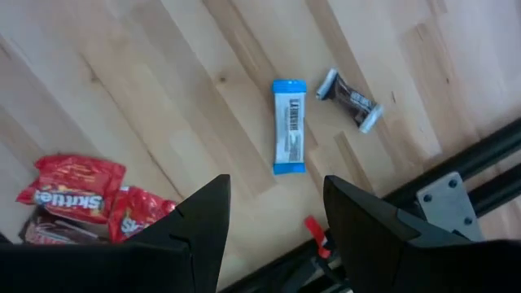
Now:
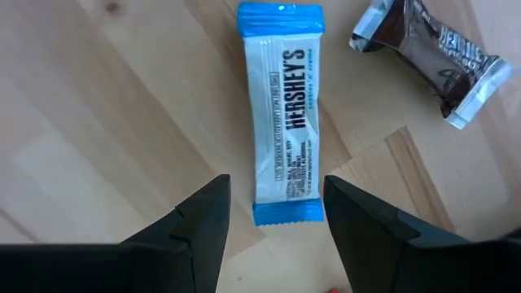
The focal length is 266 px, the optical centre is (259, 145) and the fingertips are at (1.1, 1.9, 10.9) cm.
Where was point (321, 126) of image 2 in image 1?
[304, 129]
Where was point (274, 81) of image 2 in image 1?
[286, 110]
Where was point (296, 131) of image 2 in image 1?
[294, 131]
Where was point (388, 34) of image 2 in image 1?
[329, 94]
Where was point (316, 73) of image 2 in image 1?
[302, 108]
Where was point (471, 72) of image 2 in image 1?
[364, 110]
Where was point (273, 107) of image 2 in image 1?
[285, 121]
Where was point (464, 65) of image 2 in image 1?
[361, 107]
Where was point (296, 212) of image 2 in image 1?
[293, 168]
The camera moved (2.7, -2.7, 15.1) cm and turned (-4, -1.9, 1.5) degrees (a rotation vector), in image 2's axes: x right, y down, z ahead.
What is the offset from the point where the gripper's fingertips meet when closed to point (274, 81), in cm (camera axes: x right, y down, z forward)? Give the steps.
Same point in image 1: (286, 110)
Lens distortion: small
With the camera's turn undone = (286, 110) rotated by (4, 1.9, -1.5) degrees = (294, 90)
Parallax in x = 294 - 274 = 20 px
Pixels from centre = 294 - 259 = 35 px
Depth = (focal length × move right - pixels from centre × move ahead) / parallax = (266 × 2.7 - 35 × 15.1) / 20 = (718.2 - 528.5) / 20 = 189.7 / 20 = 9.5 cm
Right of the camera = (x - centre x) × depth / focal length = (274 - 259) × 9.5 / 266 = 0.5 cm
Down from the camera = (y - centre y) × depth / focal length = (81 - 145) × 9.5 / 266 = -2.3 cm
From the fingertips = (right, down, depth) - fingertips = (0.5, -2.3, 9.5) - (1.1, 1.9, 10.9) = (-0.6, -4.2, -1.4) cm
Would closing now pinch that exact spot? no
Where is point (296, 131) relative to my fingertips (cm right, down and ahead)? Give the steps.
Same point in image 1: (294, 131)
Lens distortion: small
With the camera's turn undone = (294, 131) rotated by (4, 1.9, -1.5) degrees = (303, 111)
Parallax in y = 111 - 131 = -20 px
Pixels from centre = 111 - 145 = -34 px
Depth = (focal length × move down - pixels from centre × move ahead) / parallax = (266 × (-2.7) - (-34) × 15.1) / (-20) = (-718.2 - (-513.4)) / (-20) = -204.8 / (-20) = 10.2 cm
Right of the camera = (x - centre x) × depth / focal length = (296 - 259) × 10.2 / 266 = 1.4 cm
Down from the camera = (y - centre y) × depth / focal length = (131 - 145) × 10.2 / 266 = -0.5 cm
From the fingertips = (right, down, depth) - fingertips = (1.4, -0.5, 10.2) - (1.1, 1.9, 10.9) = (0.3, -2.4, -0.7) cm
Would closing now pinch that exact spot? no
